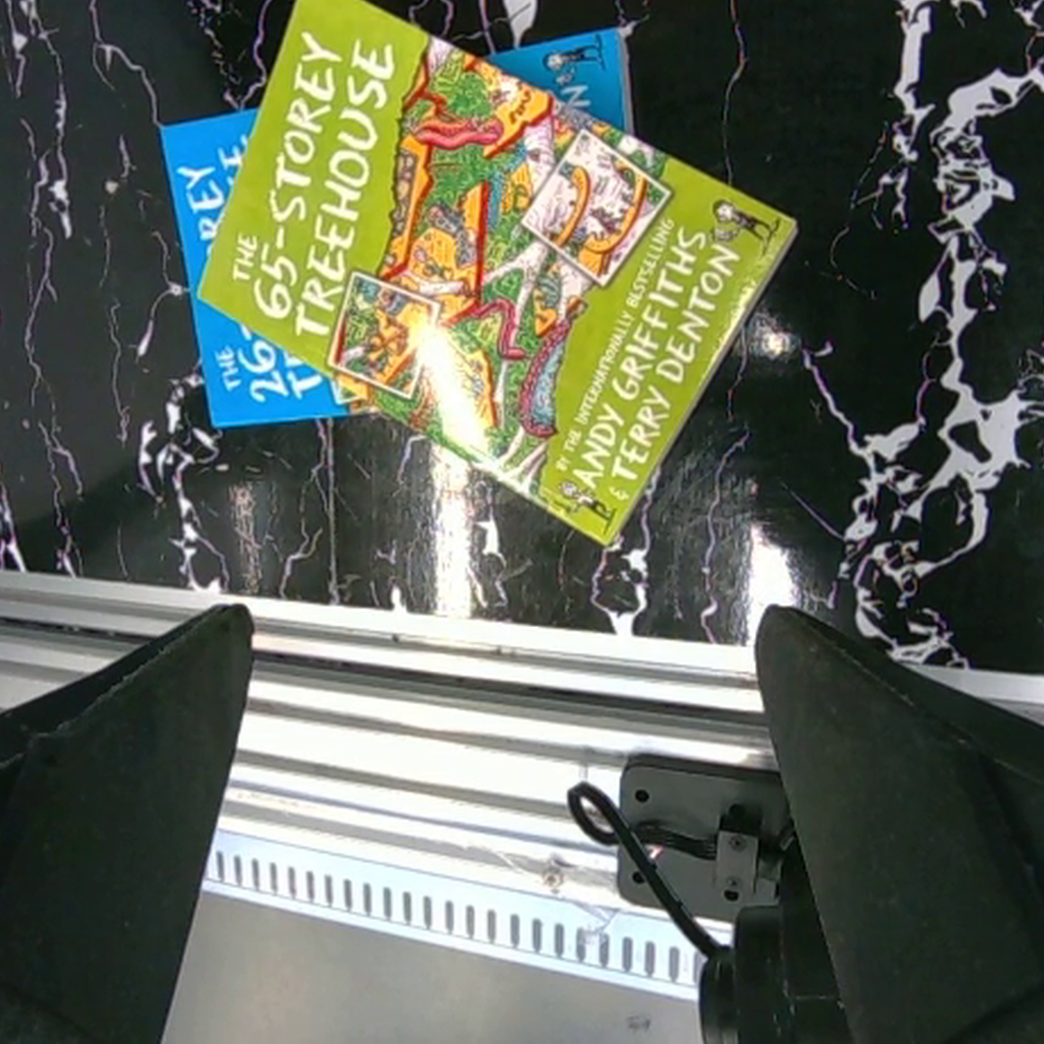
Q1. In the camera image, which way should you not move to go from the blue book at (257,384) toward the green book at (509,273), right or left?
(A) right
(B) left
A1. B

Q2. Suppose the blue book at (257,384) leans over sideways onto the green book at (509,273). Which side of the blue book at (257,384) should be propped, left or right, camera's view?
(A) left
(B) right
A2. B

